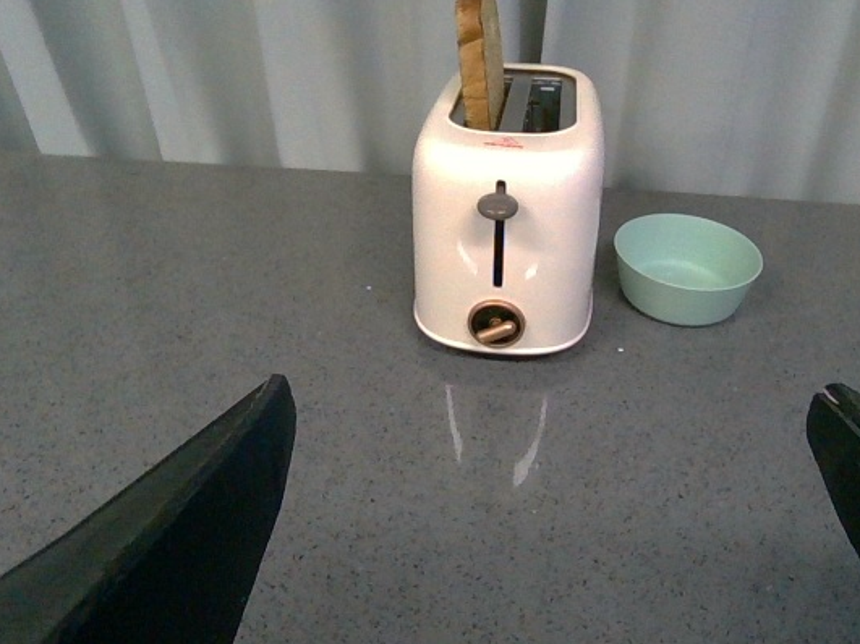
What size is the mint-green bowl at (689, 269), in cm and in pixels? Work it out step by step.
Real size ≈ 11.6 cm
Edges: (619, 270), (760, 270)
Size in pixels = 760 - 619 = 141 px
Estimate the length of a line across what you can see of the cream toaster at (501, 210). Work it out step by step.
Real size ≈ 12.0 cm
Edges: (413, 210), (598, 210)
Size in pixels = 598 - 413 = 185 px
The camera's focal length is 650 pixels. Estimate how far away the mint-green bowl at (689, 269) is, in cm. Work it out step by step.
Distance from the camera = focal length * real size / size in pixels = 650 * 11.6 / 141 = 53.5 cm
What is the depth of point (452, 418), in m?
0.425
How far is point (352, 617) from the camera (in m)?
0.310
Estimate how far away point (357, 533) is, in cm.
35.0
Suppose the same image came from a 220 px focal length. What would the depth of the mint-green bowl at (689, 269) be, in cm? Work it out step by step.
Distance from the camera = focal length * real size / size in pixels = 220 * 11.6 / 141 = 18.1 cm
